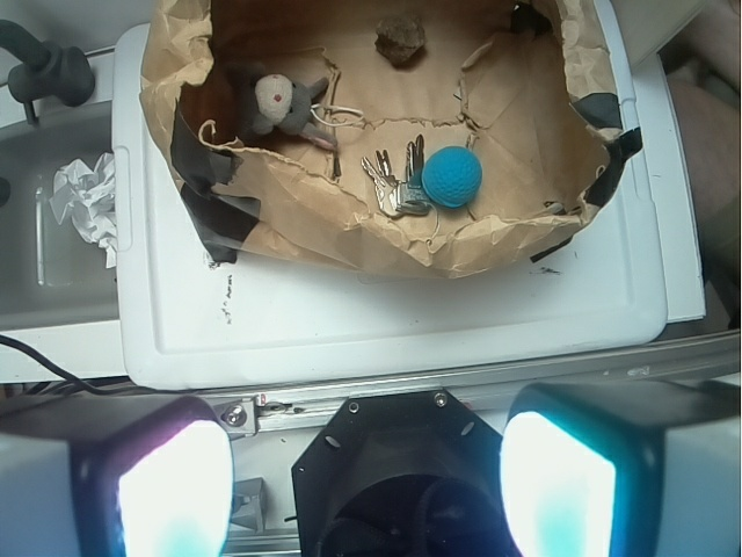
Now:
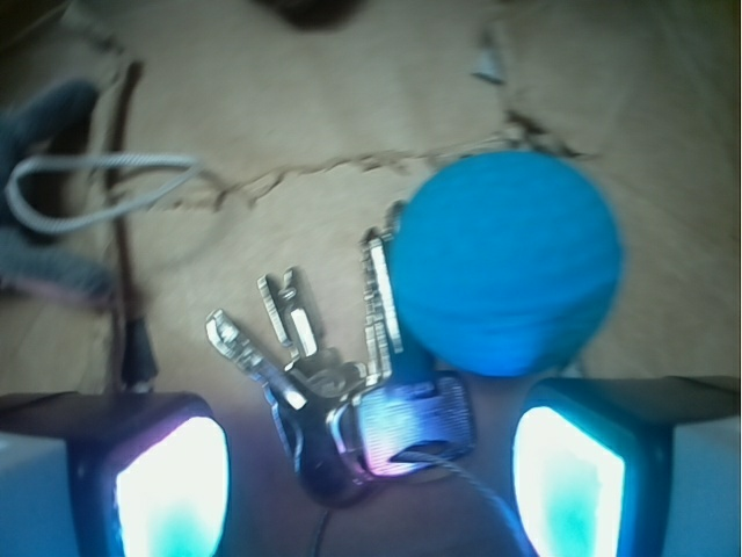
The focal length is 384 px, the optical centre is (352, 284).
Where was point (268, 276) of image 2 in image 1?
[377, 151]
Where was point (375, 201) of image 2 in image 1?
[413, 133]
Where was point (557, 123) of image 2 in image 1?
[476, 116]
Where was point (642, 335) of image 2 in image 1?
[489, 185]
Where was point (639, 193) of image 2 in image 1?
[498, 142]
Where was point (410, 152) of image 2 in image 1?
[427, 119]
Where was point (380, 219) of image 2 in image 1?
[414, 139]
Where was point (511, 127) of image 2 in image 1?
[461, 115]
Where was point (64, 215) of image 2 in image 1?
[314, 122]
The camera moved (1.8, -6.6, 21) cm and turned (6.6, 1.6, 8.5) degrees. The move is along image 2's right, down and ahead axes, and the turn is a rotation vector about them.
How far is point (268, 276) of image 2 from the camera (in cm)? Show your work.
Match in image 1: (377, 151)
Lens distortion: small
With the camera's turn undone = (377, 151) rotated by (-6.6, -1.6, -8.5) degrees = (350, 197)
Shift in x = 350 - 268 = 82 px
Pixels from centre = 350 - 352 = -2 px
Depth = (focal length * move right - pixels from centre * move ahead) / shift = (384 * 1.8 - (-2) * 21) / 82 = (691.2 - (-42)) / 82 = 733.2 / 82 = 8.9 cm
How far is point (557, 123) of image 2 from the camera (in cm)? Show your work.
Match in image 1: (476, 116)
Lens distortion: small
With the camera's turn undone = (476, 116) rotated by (-6.6, -1.6, -8.5) degrees = (438, 153)
Shift in x = 438 - 557 = -119 px
Pixels from centre = 438 - 352 = 86 px
Depth = (focal length * move right - pixels from centre * move ahead) / shift = (384 * 1.8 - 86 * 21) / (-119) = (691.2 - 1806) / (-119) = -1114.8 / (-119) = 9.4 cm
